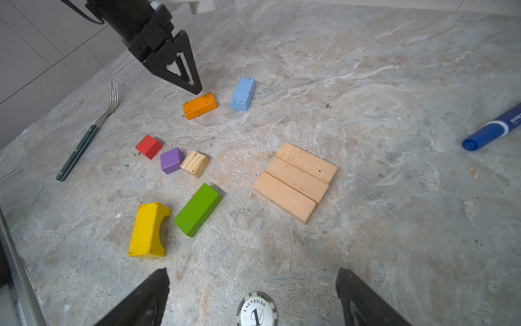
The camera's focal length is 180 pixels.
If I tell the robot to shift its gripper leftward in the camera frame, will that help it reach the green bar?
yes
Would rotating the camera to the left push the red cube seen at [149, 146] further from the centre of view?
no
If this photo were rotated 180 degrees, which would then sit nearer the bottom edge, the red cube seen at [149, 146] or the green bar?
the red cube
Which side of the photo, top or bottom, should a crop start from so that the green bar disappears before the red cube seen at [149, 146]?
bottom
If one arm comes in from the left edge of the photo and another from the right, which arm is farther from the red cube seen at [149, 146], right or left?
right
